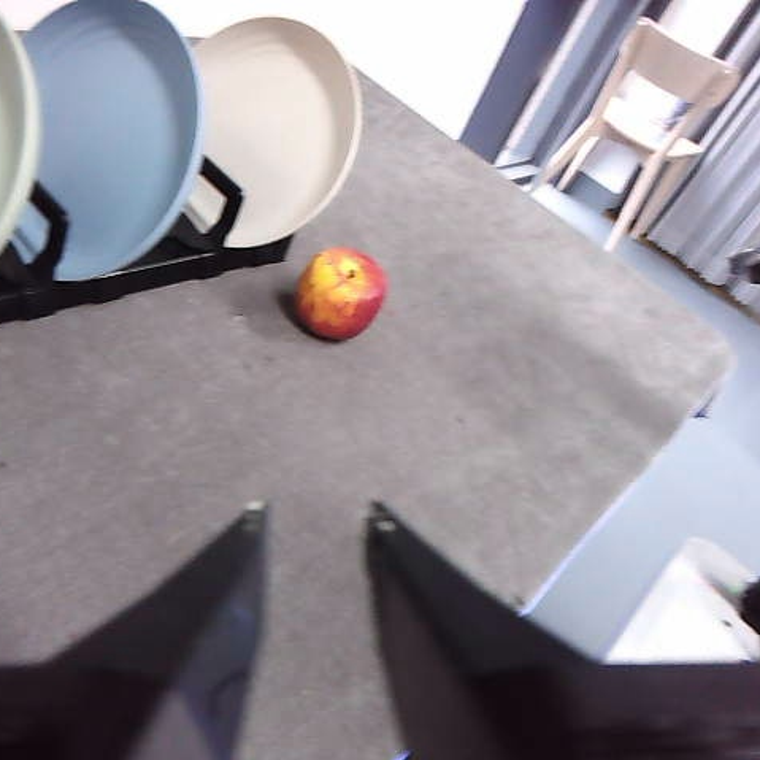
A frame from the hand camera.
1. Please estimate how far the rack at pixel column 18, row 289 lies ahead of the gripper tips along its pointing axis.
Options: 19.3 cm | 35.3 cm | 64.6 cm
35.3 cm
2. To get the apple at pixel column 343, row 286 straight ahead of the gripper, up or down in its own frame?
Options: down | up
down
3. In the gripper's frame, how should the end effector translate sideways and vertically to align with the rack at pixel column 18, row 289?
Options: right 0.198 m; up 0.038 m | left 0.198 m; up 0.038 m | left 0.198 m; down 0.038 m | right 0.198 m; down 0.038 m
left 0.198 m; down 0.038 m
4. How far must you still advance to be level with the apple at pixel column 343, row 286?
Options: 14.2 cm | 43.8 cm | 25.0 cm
43.8 cm
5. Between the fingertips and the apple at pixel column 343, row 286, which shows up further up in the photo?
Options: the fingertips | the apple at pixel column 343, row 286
the apple at pixel column 343, row 286
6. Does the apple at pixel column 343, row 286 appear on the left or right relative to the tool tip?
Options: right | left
right
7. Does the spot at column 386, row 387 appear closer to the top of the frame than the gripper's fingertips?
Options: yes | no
yes
